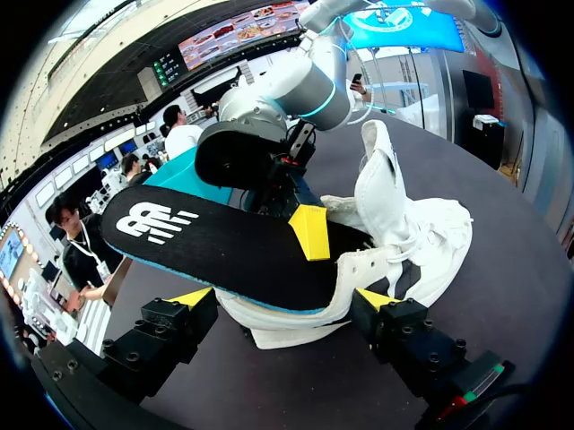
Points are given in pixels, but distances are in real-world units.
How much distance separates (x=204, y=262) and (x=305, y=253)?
0.068 meters

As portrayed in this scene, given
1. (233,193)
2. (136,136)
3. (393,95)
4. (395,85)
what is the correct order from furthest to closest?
(136,136)
(393,95)
(395,85)
(233,193)

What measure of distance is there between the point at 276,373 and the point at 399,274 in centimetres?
15.0

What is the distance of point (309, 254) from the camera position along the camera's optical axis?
0.424 ft

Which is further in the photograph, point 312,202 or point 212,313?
point 312,202

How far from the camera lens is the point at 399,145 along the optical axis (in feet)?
1.338

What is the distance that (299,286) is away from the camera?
0.372ft

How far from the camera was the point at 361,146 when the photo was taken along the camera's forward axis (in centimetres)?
46.3

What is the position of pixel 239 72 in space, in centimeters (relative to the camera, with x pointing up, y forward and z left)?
(531.8, 517.7, 162.9)

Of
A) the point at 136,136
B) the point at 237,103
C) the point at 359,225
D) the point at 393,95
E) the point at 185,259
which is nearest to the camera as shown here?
the point at 185,259

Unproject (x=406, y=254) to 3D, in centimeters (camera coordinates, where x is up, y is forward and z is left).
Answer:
(-2.7, 12.4, -9.4)

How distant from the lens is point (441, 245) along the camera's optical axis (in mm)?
126

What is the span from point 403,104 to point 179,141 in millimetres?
2986

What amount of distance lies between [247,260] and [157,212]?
7.0 cm

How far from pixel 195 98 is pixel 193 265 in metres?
7.687

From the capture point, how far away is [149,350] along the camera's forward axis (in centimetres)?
4.1

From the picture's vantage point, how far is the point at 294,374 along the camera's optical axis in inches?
5.48

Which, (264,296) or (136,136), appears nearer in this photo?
(264,296)

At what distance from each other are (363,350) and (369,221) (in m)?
0.126

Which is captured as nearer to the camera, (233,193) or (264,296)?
(264,296)

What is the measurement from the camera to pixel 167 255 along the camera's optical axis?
0.292ft

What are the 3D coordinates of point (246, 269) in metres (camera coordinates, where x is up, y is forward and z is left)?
(-0.029, 0.105, 0.022)

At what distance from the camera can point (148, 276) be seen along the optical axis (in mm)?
336
